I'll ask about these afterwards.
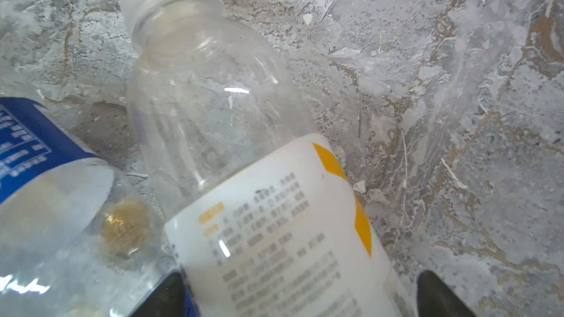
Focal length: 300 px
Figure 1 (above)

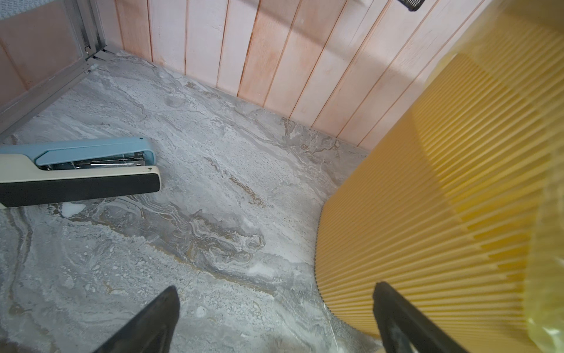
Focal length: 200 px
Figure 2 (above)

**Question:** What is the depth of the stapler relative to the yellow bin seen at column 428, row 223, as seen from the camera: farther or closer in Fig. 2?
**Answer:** farther

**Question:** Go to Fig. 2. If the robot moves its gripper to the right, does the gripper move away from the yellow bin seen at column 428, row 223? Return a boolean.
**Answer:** false

